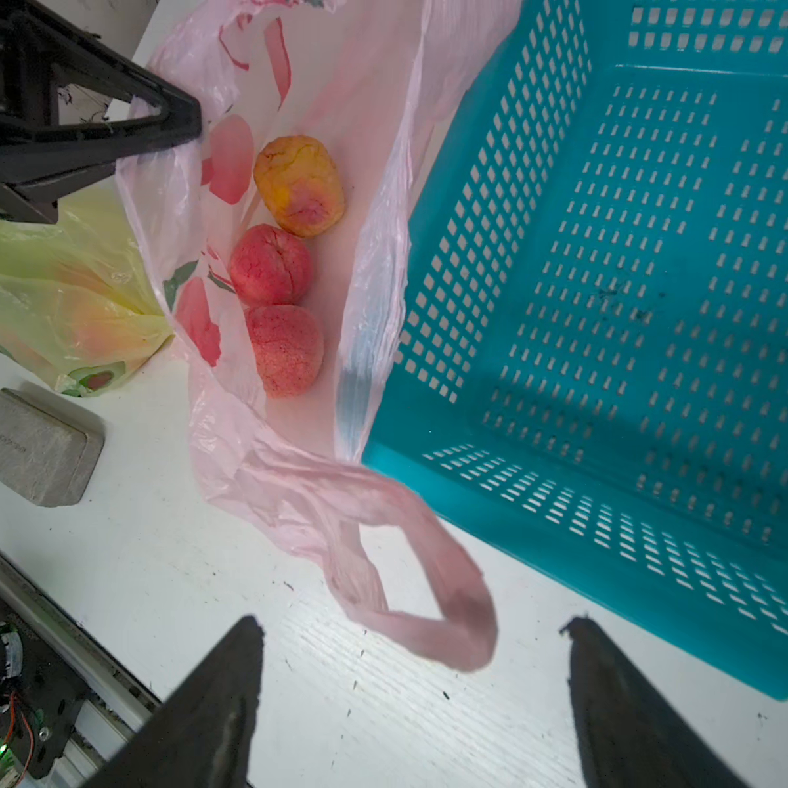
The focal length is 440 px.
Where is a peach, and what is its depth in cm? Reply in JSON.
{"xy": [297, 176], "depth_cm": 32.9}
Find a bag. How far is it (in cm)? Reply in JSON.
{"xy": [47, 288], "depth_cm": 34.0}
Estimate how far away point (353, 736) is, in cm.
28.3
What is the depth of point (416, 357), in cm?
24.7
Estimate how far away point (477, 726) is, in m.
0.262
